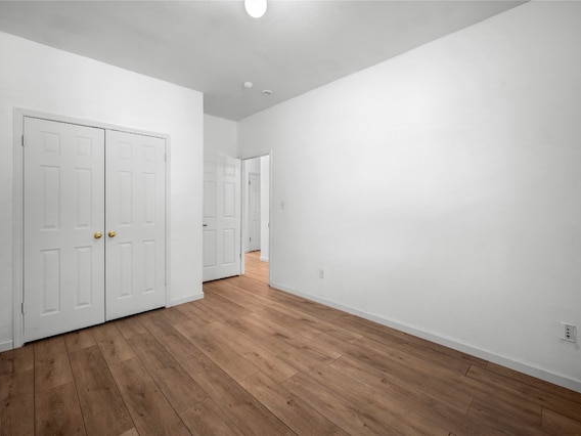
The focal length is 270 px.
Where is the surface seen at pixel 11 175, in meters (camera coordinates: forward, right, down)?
(2.39, -2.54, -0.39)

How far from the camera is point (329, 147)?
3501 mm

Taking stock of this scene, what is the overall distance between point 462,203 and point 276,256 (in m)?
2.64

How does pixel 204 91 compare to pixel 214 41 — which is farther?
pixel 204 91

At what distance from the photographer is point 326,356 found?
7.76ft

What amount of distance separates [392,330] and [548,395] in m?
1.21

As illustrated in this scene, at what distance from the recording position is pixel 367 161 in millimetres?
3130

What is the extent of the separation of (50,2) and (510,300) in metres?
4.35

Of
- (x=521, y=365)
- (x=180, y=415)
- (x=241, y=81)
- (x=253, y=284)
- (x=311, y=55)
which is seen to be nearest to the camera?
(x=180, y=415)

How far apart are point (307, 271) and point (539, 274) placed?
8.00ft

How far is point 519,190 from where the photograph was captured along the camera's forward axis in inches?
85.8

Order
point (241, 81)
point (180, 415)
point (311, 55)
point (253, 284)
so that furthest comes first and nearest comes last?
point (253, 284)
point (241, 81)
point (311, 55)
point (180, 415)

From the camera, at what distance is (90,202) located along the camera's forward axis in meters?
2.82

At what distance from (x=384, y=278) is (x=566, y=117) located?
6.51 feet

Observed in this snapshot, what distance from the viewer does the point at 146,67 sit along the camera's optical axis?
302 centimetres

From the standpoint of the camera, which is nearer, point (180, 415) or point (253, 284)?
point (180, 415)

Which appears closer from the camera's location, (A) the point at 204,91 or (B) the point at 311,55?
(B) the point at 311,55

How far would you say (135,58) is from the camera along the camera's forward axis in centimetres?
284

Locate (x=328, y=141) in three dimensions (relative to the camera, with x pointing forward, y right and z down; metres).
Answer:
(3.51, 0.50, -1.00)

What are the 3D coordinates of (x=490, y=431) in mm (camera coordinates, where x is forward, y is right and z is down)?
(1607, 1177, 1257)

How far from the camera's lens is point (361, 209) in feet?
10.5

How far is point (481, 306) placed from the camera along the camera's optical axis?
7.77 feet

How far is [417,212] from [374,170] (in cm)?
67
